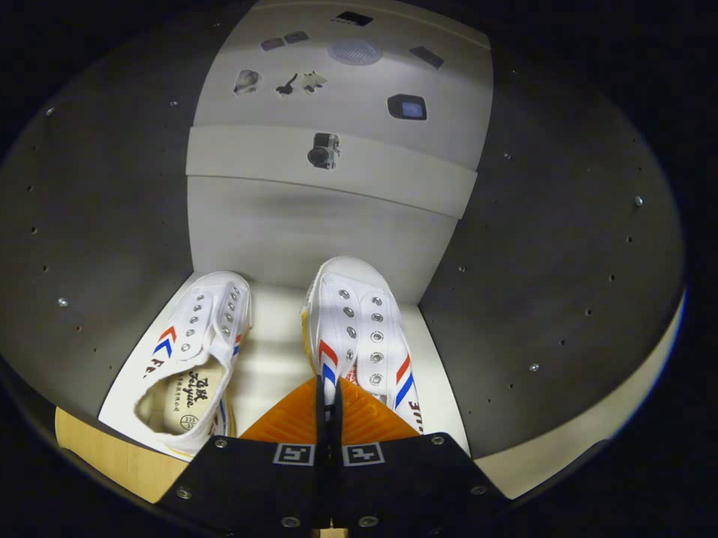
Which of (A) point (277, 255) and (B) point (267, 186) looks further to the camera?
(A) point (277, 255)

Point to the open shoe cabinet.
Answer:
[92,246]

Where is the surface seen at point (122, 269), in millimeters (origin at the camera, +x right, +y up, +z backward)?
(-193, 3, -131)

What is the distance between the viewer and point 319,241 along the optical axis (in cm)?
26.7

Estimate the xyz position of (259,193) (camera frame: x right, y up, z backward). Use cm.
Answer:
(-10.0, 9.1, -22.7)

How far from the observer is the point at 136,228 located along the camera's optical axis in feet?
0.468

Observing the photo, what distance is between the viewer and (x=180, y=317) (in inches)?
6.39

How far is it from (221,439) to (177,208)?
9.95 inches

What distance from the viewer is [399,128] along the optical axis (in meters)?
0.207

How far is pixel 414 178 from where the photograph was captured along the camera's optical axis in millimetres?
236

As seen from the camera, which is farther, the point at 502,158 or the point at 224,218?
the point at 224,218

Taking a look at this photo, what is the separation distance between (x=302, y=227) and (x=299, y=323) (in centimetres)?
11.9

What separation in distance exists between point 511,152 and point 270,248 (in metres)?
0.286

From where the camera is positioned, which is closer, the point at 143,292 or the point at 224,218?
the point at 143,292

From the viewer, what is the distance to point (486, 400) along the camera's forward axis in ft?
0.529

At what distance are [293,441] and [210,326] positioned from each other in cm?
12.4

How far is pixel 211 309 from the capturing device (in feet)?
0.568

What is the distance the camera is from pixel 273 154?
0.677 feet
